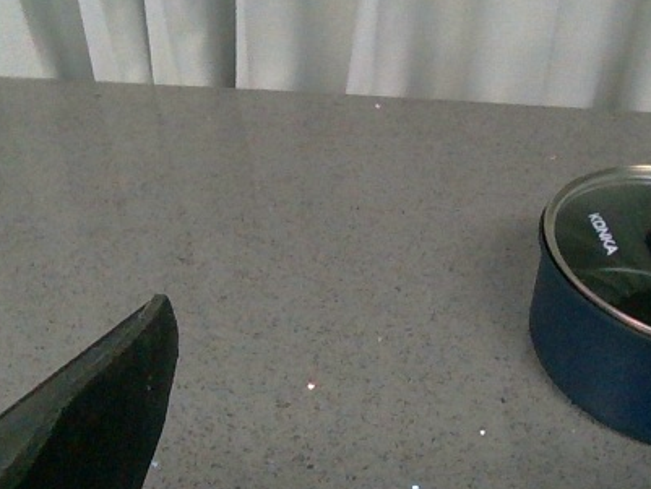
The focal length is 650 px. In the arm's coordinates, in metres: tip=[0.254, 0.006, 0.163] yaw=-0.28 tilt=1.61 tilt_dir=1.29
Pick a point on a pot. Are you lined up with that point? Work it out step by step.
Pot: at (611, 289)
Where the gripper would land if lowered straight down: below the picture
Gap right in the picture ≈ 0.123 m
Gap up in the picture ≈ 0.198 m
Picture right, in the arm's axes = (cos(yaw), sin(yaw)) = (cos(-0.28), sin(-0.28)) = (0.961, -0.276)
Picture up, in the arm's axes = (-sin(yaw), cos(yaw)) = (0.276, 0.961)
Move = gap right × picture right + gap up × picture up = 0.123 × (0.961, -0.276) + 0.198 × (0.276, 0.961) = (0.173, 0.156) m
New position = tip + move = (0.254, 0.006) + (0.173, 0.156) = (0.427, 0.162) m
Length of the move = √(0.173² + 0.156²) = 0.233 m
Lined up (within 0.02 m)? 0.233 ≥ 0.02, so no
